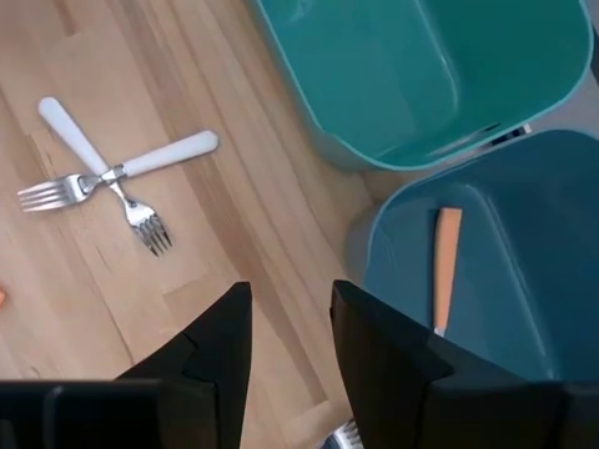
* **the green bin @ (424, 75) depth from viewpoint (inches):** 15.4
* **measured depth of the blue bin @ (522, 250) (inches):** 15.4
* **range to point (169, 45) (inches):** 13.9
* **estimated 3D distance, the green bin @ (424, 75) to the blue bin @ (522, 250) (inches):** 7.2
